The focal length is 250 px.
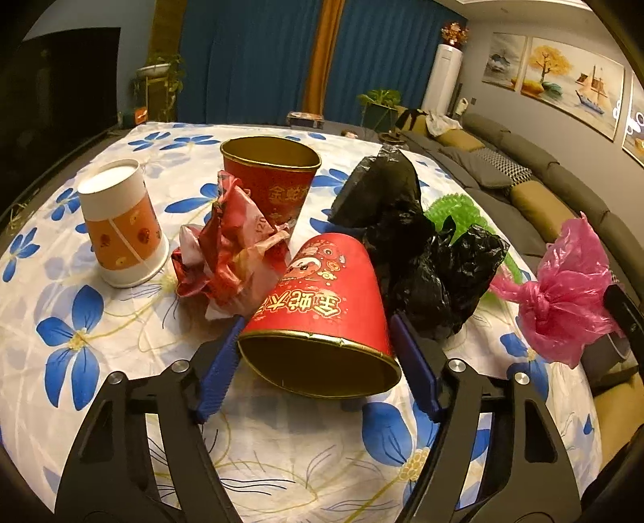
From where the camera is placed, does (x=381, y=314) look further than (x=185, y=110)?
No

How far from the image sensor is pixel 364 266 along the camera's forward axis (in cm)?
14.2

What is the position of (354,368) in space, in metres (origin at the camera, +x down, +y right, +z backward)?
(0.063, 0.020, -0.127)

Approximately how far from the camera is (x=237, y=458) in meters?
0.089

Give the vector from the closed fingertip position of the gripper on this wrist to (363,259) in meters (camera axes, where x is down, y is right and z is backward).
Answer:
(-0.033, 0.027, -0.017)

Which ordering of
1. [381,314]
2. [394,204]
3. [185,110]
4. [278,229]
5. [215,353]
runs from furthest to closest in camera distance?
[185,110], [394,204], [278,229], [381,314], [215,353]

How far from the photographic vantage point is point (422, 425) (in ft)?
0.382

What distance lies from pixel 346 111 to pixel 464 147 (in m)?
1.684

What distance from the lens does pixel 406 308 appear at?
0.157m

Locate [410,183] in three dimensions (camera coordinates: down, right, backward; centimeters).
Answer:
(-6.8, 8.6, -21.3)

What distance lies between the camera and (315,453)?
0.327 ft

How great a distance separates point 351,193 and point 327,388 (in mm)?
167

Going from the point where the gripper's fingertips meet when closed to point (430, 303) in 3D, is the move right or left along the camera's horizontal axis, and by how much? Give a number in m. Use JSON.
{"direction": "right", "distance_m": 0.073}

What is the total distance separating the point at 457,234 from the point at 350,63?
3.294 metres

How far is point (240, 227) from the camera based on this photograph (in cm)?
11.3

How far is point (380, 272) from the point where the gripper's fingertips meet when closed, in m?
0.080

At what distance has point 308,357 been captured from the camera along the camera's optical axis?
0.137 metres

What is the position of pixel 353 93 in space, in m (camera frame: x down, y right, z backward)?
(-2.138, 0.447, -2.682)

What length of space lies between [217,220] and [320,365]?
9.8 centimetres

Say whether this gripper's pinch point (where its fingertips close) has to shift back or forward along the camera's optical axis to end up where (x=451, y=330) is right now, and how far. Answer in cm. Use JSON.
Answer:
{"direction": "forward", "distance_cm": 2.0}

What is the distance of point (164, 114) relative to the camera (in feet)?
5.241

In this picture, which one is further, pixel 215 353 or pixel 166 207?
pixel 166 207

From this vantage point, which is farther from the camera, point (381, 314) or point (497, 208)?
point (497, 208)

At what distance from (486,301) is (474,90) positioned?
339.1 centimetres

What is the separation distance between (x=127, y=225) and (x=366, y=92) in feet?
11.193

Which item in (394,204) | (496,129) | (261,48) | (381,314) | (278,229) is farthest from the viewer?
(261,48)

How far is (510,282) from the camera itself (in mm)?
155
